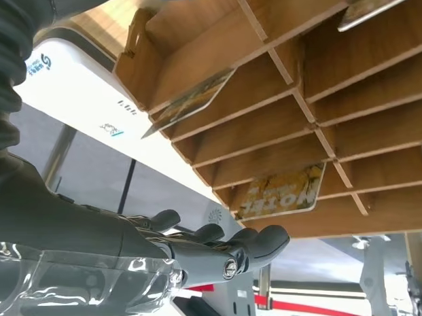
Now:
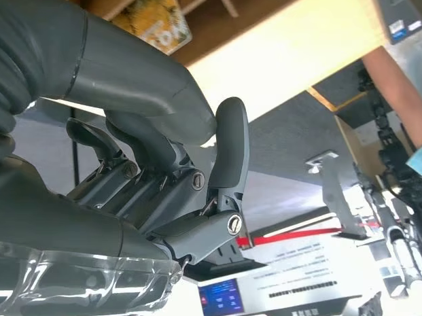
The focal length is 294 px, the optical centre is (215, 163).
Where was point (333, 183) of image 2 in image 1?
[377, 266]
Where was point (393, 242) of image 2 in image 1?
out of view
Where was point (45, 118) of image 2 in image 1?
hidden
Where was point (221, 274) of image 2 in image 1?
out of view
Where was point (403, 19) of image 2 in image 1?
out of view
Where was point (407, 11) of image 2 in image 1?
out of view
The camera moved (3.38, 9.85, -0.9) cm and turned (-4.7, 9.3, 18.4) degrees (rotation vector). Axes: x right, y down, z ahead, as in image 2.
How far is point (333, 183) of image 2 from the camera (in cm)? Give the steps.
Match in image 1: (377, 266)
Lens distortion: small
With the camera's turn undone = (377, 266) rotated by (4.7, -9.3, -18.4) degrees = (336, 190)
Disparity in y = 190 - 183 = 7 px, too small to triangulate
Depth by eye ≈ 343.4 cm
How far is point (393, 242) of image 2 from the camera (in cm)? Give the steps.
Match in image 1: out of view, so can't triangulate
Depth by eye ≈ 169.7 cm
